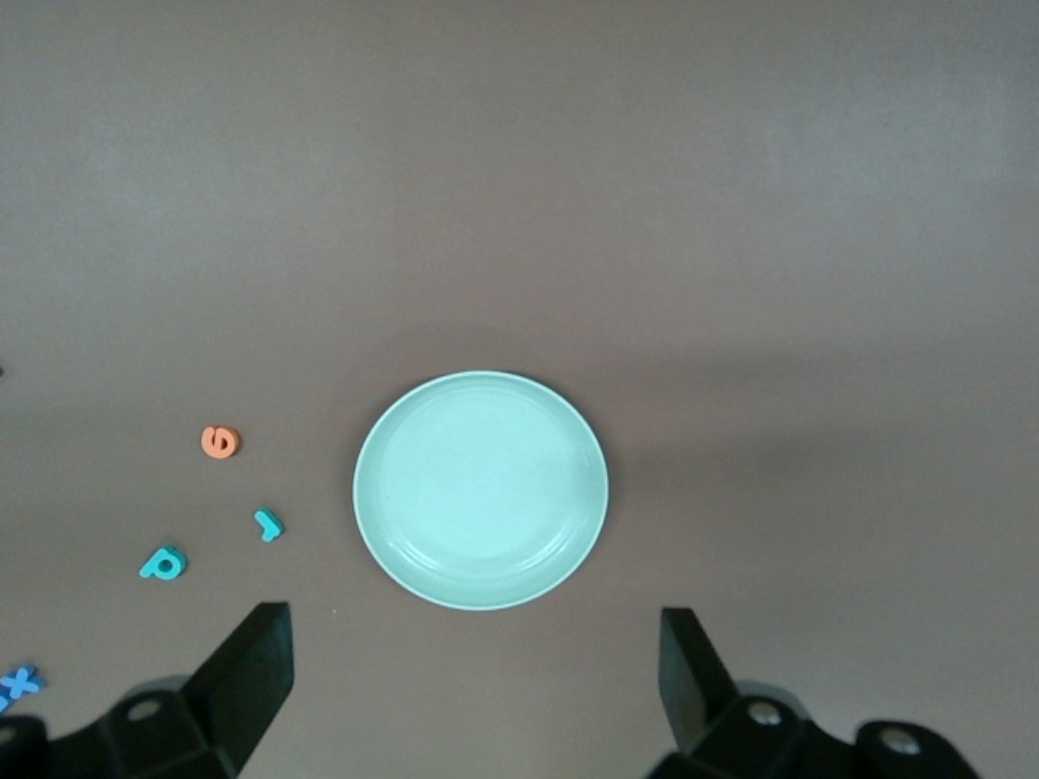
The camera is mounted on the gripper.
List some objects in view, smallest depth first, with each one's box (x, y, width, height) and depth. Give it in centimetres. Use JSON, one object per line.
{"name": "blue plastic letter", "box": [255, 508, 29, 34], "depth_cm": 50.5}
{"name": "blue plastic letter", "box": [140, 545, 47, 36], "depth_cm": 50.9}
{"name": "turquoise plate", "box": [354, 372, 255, 238], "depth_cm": 51.1}

